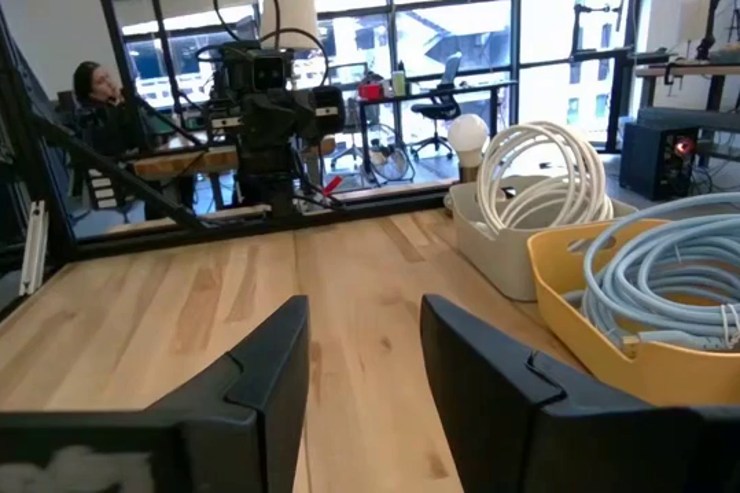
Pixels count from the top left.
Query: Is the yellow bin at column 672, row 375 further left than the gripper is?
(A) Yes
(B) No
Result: (B) No
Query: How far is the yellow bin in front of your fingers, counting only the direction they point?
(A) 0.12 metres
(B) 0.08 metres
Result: (A) 0.12 metres
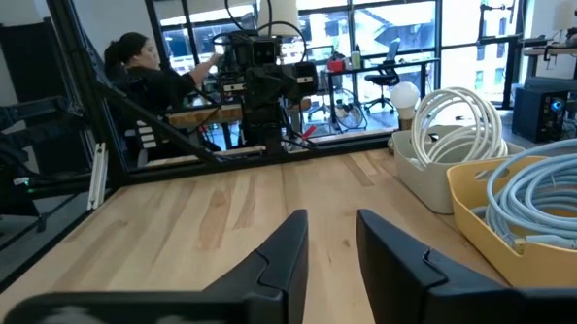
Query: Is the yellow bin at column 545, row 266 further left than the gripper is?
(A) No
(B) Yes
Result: (A) No
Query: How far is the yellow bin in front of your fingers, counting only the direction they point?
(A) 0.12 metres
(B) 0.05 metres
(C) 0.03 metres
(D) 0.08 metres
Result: (A) 0.12 metres
